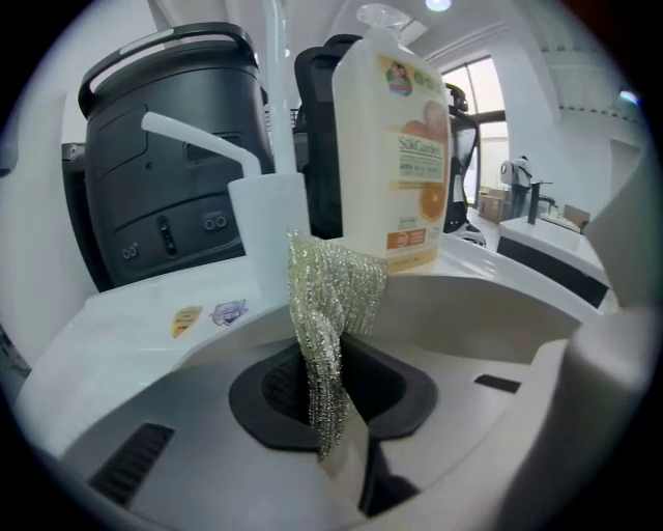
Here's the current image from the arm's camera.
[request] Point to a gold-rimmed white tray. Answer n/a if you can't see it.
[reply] n/a
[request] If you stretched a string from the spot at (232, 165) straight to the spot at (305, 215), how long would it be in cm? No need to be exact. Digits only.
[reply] 29
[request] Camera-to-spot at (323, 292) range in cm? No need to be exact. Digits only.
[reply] 8
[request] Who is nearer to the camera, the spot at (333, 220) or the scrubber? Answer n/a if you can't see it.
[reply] scrubber
